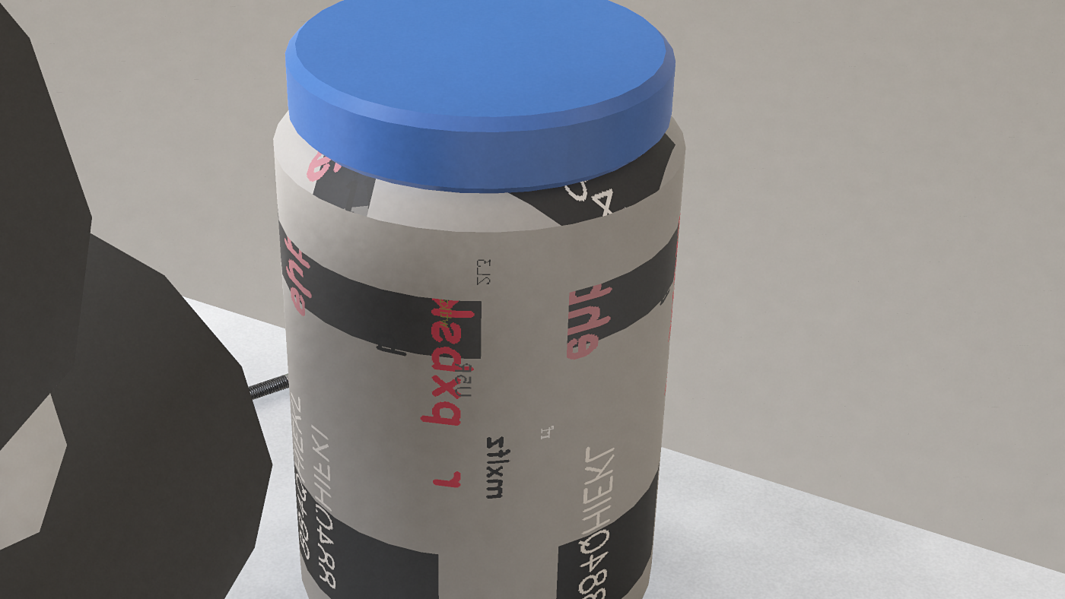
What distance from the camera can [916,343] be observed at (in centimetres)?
208.9

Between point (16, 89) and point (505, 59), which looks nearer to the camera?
point (16, 89)

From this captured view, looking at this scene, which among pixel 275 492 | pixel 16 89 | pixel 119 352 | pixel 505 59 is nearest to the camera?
pixel 16 89

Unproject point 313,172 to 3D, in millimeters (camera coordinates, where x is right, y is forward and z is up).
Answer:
(-41, 295, 24)

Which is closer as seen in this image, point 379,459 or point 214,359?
point 214,359

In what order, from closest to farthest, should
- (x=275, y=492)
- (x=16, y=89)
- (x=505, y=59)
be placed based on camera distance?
(x=16, y=89), (x=505, y=59), (x=275, y=492)

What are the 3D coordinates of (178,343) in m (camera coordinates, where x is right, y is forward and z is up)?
(-0.055, 0.245, -0.007)

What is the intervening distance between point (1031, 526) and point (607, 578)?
5.037 ft

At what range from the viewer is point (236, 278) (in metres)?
2.191

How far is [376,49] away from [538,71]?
3.2cm

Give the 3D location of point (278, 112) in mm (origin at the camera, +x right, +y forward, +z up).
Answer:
(-429, 2677, 317)

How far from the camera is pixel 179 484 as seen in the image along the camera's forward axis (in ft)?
0.768

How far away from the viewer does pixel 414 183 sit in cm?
28.2

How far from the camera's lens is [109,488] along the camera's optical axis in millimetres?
220

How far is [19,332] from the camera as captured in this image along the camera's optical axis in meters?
0.152

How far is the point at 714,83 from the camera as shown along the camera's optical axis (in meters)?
2.830

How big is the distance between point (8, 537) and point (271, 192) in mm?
2250

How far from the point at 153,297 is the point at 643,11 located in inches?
116.60

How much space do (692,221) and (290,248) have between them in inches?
82.12

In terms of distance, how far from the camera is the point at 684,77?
2.851m

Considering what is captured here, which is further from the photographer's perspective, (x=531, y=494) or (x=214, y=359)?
(x=531, y=494)

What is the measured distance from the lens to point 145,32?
2.976 meters

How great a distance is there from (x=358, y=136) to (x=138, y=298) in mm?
57
